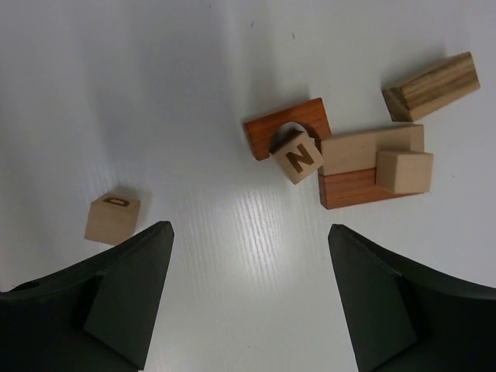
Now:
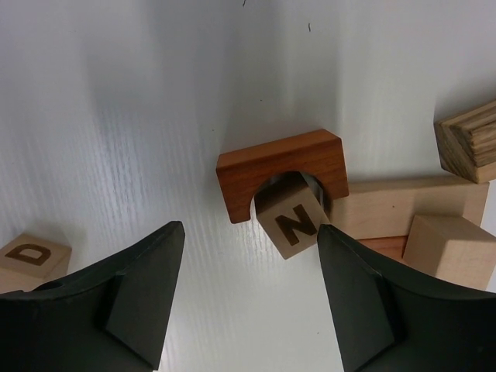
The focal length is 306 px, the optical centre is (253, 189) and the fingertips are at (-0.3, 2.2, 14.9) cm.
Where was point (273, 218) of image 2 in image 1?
[284, 154]
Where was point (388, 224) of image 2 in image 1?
[361, 160]
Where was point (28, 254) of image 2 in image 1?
[116, 201]
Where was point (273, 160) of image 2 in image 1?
[281, 114]
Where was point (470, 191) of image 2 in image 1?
[412, 131]
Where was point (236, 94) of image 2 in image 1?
[251, 79]
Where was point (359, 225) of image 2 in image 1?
[342, 162]
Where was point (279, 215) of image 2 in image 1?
[288, 152]
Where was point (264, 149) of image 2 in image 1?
[273, 111]
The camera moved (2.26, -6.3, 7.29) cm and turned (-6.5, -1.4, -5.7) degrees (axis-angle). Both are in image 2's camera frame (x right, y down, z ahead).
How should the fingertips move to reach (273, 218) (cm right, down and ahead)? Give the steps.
In image 1: (284, 154)
Lens distortion: small
Corrected for the turn = (284, 154) rotated by (6.5, 1.4, 5.7) degrees = (297, 122)
Parallax in y = 122 − 218 = -96 px
Pixels from centre = 122 − 189 = -67 px
Depth = (focal length × move down − pixels from centre × move ahead) / parallax = (306 × (-6.3) − (-67) × 7.29) / (-96) = (-1927.8 − (-488.43)) / (-96) = -1439.37 / (-96) = 15.0 cm
Right of the camera = (x − centre x) × depth / focal length = (273 − 253) × 15.0 / 306 = 1.0 cm
Down from the camera = (y − centre y) × depth / focal length = (218 − 189) × 15.0 / 306 = 1.4 cm
From the fingertips = (right, down, depth) − fingertips = (1.0, 1.4, 15.0) − (-0.3, 2.2, 14.9) = (1.3, -0.8, 0.1) cm
If I closed now, would that point be between the fingertips? maybe
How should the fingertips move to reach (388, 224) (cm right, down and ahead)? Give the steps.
In image 1: (361, 160)
Lens distortion: small
Corrected for the turn = (361, 160) rotated by (6.5, 1.4, 5.7) degrees = (375, 136)
Parallax in y = 136 − 224 = -88 px
Pixels from centre = 136 − 189 = -53 px
Depth = (focal length × move down − pixels from centre × move ahead) / parallax = (306 × (-6.3) − (-53) × 7.29) / (-88) = (-1927.8 − (-386.37)) / (-88) = -1541.43 / (-88) = 17.5 cm
Right of the camera = (x − centre x) × depth / focal length = (388 − 253) × 17.5 / 306 = 7.7 cm
Down from the camera = (y − centre y) × depth / focal length = (224 − 189) × 17.5 / 306 = 2.0 cm
From the fingertips = (right, down, depth) − fingertips = (7.7, 2.0, 17.5) − (-0.3, 2.2, 14.9) = (8.0, -0.2, 2.6) cm
If I closed now, would that point be between the fingertips? no
